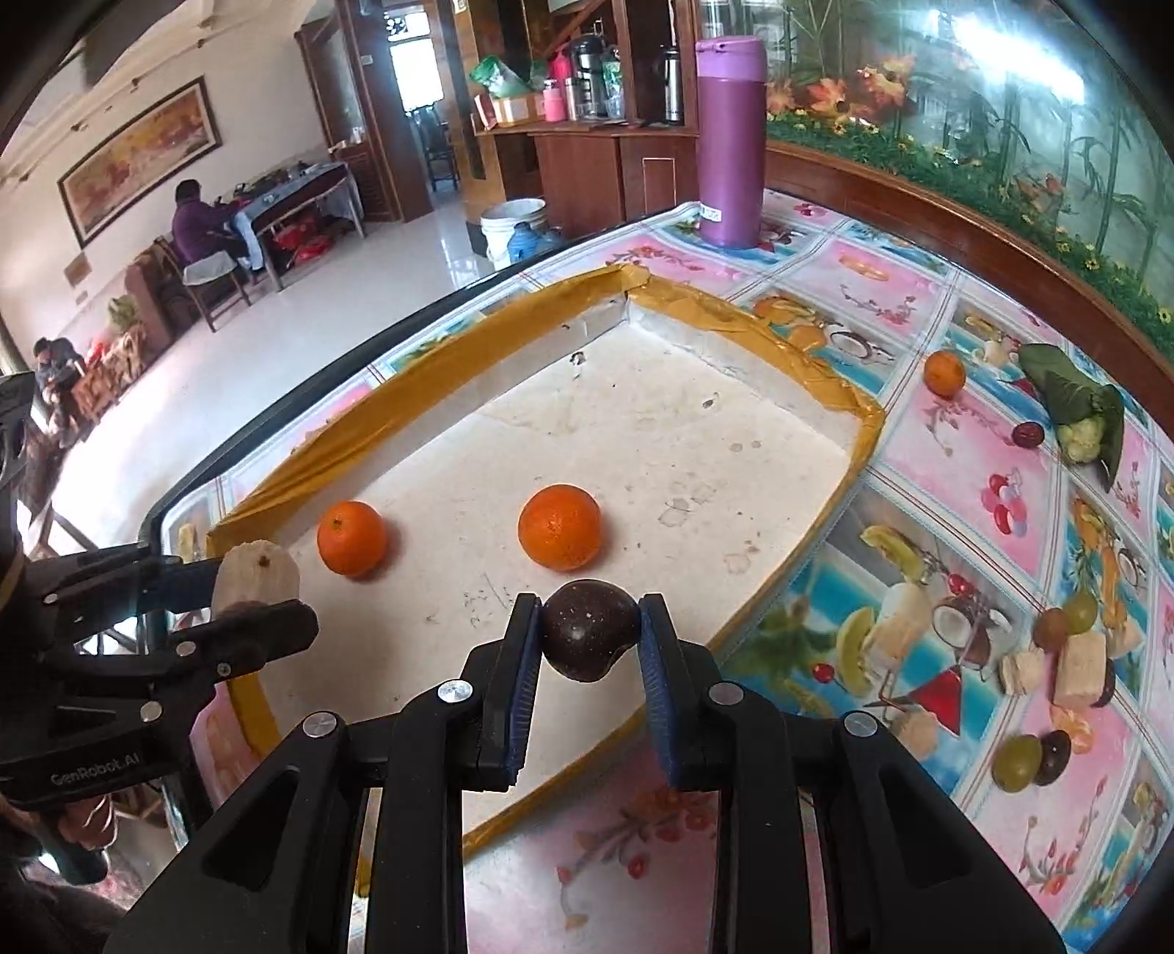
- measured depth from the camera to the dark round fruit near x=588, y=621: 4 in
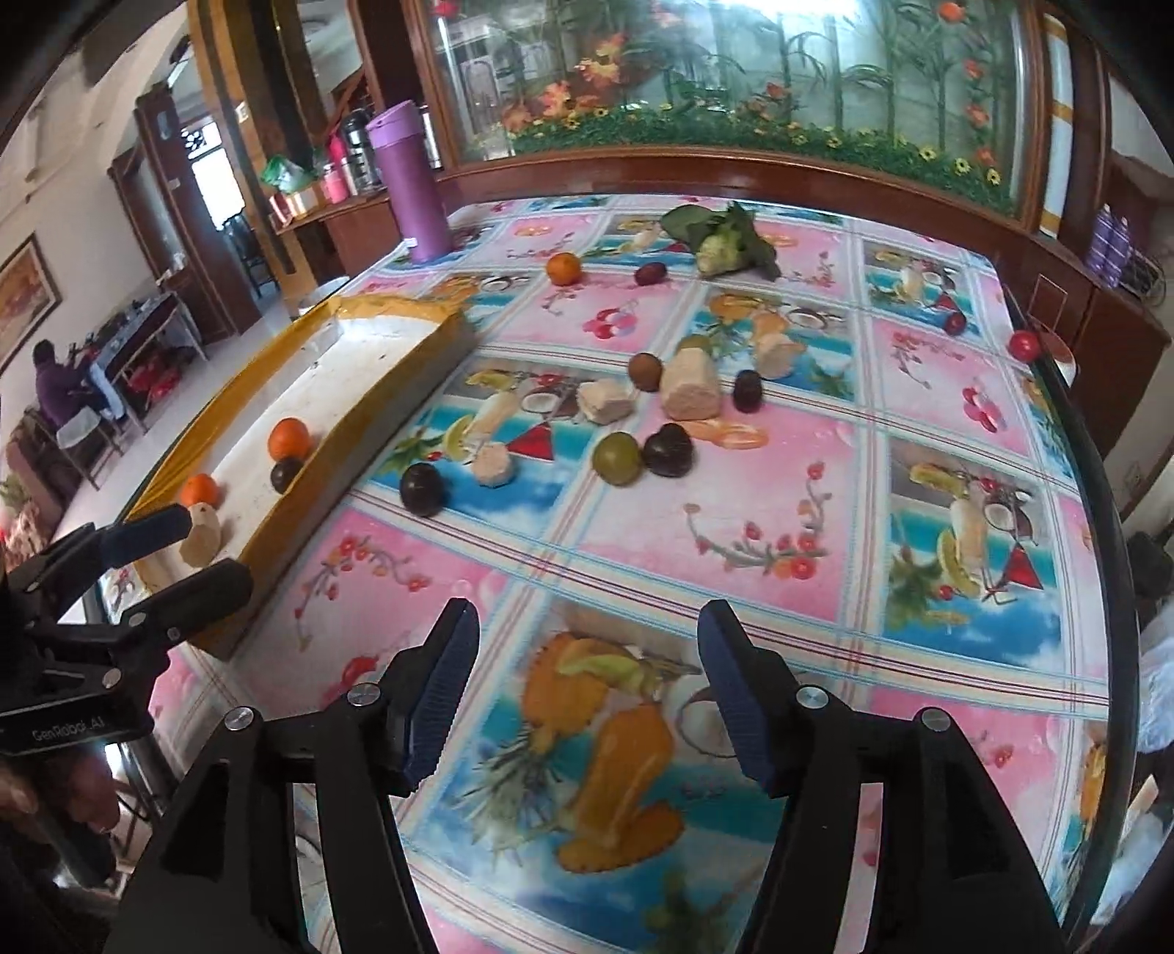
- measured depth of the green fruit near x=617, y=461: 9 in
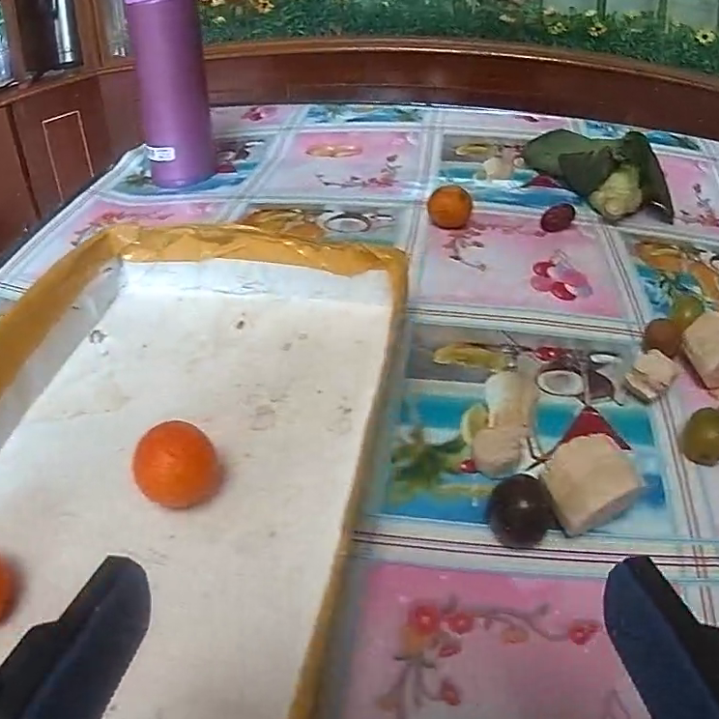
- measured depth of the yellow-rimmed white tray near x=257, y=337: 12 in
